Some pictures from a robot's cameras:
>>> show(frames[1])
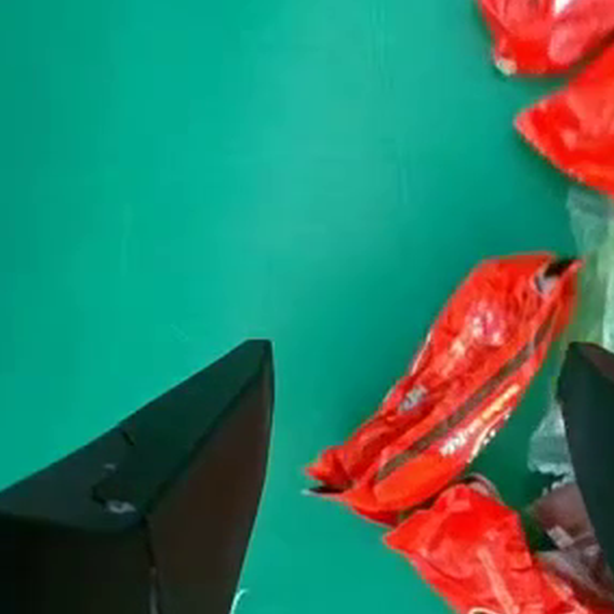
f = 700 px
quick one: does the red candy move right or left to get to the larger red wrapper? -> Left.
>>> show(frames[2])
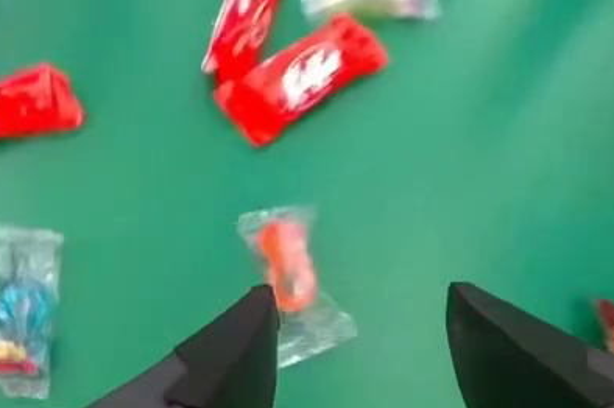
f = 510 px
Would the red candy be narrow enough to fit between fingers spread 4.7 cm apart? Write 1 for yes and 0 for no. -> 1
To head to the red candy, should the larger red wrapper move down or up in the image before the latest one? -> Up.
